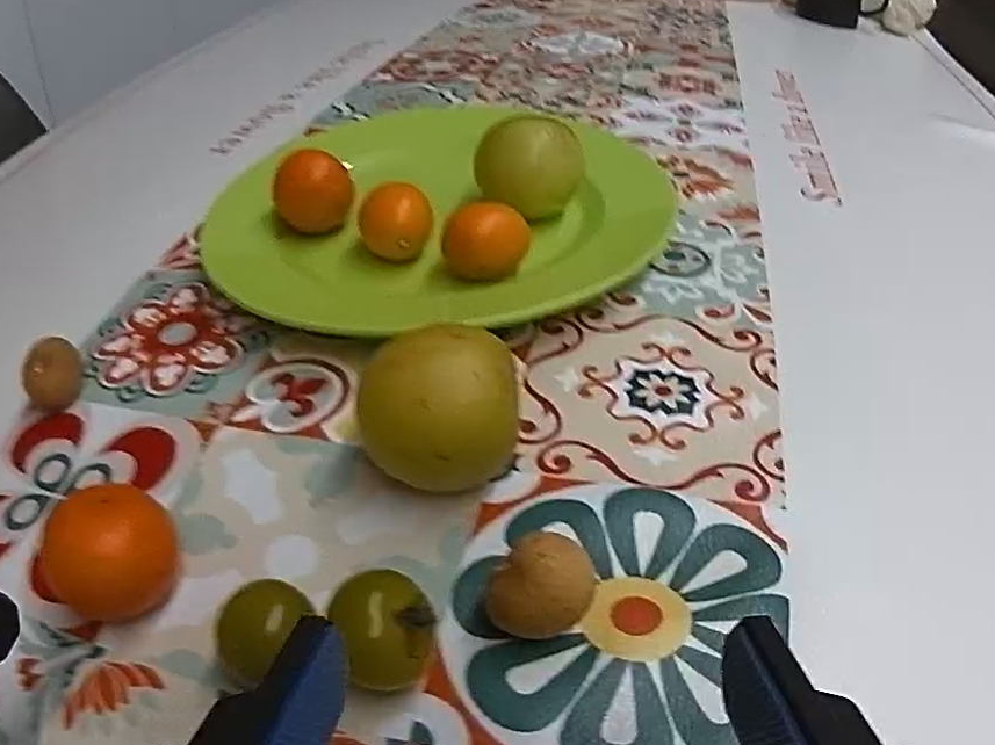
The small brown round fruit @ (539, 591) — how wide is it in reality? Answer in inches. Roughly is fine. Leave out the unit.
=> 1
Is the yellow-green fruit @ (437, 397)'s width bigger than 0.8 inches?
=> yes
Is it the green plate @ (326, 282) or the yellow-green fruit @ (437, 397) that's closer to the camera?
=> yellow-green fruit
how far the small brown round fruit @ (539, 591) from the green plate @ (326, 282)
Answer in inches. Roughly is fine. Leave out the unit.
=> 7
